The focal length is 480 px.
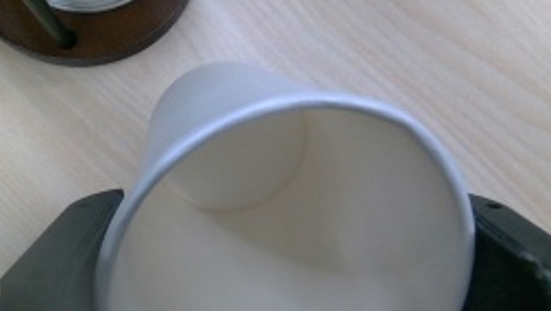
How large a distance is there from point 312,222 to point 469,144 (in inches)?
5.12

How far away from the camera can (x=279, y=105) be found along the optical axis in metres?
0.063

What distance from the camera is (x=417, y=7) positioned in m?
0.238

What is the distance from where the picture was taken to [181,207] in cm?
14.8

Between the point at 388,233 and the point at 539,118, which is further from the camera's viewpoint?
the point at 539,118

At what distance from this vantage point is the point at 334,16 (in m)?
0.230

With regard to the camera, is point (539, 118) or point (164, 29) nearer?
point (164, 29)

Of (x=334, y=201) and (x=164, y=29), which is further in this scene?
(x=164, y=29)

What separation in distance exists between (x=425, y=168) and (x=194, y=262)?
0.066m

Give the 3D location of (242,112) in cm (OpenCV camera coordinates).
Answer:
(-0.4, -0.5, 6.1)

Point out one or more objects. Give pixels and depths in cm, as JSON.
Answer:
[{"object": "cup", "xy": [258, 181], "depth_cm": 16.0}]

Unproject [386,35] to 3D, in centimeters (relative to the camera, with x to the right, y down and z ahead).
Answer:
(5.2, -5.6, 23.4)

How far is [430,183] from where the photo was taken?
0.086 metres

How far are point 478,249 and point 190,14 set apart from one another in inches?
6.79

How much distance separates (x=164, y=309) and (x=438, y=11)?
20.4 cm

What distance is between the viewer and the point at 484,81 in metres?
0.240

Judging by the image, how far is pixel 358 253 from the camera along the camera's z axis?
111 mm

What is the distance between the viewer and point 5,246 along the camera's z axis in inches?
7.57
